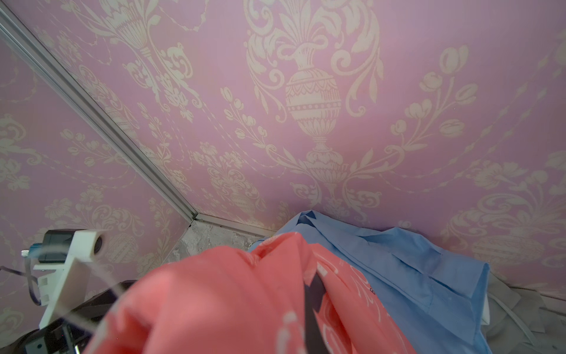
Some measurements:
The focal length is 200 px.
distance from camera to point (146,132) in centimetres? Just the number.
53
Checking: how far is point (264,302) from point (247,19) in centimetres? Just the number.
27
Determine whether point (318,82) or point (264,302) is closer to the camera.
point (264,302)
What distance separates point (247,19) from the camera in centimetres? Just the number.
24
